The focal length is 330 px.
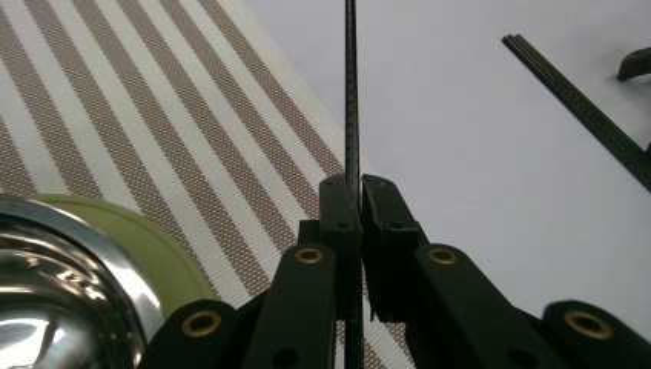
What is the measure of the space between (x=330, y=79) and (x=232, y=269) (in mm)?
132

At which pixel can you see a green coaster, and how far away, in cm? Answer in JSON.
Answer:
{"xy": [146, 242], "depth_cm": 14.9}

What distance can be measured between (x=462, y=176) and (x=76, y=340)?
0.210 metres

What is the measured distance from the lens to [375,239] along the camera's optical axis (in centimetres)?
8.1

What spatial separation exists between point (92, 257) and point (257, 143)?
0.101 m

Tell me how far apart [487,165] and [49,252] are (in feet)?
0.738

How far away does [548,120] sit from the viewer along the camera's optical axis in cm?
24.1

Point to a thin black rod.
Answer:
(352, 91)

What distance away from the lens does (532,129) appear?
0.768ft

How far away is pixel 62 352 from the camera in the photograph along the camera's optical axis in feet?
0.419

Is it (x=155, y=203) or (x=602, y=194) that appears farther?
(x=602, y=194)

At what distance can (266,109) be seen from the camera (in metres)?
0.196

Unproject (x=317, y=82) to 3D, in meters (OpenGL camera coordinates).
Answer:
(-0.004, 0.065, -0.212)

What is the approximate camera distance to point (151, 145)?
0.568 ft

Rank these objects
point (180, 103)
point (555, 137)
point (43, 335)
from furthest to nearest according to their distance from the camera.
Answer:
1. point (555, 137)
2. point (180, 103)
3. point (43, 335)

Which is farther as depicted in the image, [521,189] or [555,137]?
[555,137]

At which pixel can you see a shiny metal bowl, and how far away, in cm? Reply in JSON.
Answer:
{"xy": [68, 300], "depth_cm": 12.6}

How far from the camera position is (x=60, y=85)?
17.6 cm

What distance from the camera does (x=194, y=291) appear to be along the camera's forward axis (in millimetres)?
144

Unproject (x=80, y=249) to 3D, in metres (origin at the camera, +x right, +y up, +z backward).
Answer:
(-0.077, -0.021, -0.104)
